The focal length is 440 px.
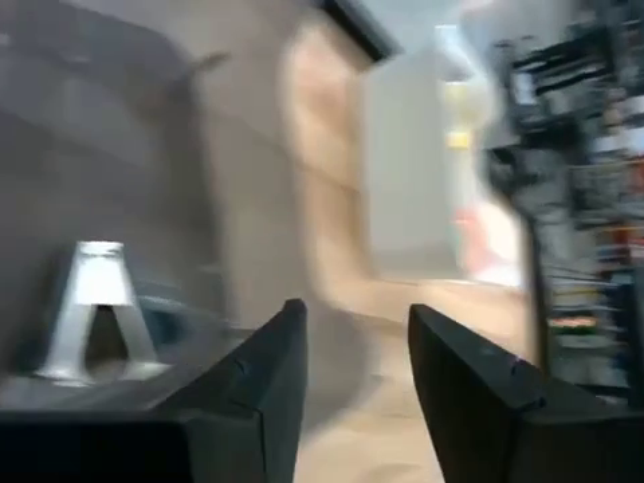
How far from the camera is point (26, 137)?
0.541 feet

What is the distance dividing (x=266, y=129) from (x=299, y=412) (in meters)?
0.215

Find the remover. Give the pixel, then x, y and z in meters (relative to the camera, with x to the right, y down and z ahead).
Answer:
(90, 315), at (-0.086, 0.028, 0.161)

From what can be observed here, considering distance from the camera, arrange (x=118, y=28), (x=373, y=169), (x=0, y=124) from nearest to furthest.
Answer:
1. (x=0, y=124)
2. (x=118, y=28)
3. (x=373, y=169)

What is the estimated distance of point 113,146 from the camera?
7.56 inches

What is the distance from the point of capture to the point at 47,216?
167mm

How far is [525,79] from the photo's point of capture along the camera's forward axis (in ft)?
13.882

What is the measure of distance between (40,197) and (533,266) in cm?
75.5

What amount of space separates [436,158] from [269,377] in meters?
0.264

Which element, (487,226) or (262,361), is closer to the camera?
(262,361)

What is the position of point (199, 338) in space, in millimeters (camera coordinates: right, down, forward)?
(-61, 48, 213)

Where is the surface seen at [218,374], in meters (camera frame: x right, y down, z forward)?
(-0.016, 0.021, 0.068)

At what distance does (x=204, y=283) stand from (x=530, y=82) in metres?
4.788

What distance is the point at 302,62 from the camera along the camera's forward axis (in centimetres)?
31.3

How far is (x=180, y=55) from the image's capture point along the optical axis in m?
0.227

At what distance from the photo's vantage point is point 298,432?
0.295 feet

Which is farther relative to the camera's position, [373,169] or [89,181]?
[373,169]

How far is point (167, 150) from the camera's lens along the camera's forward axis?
214mm
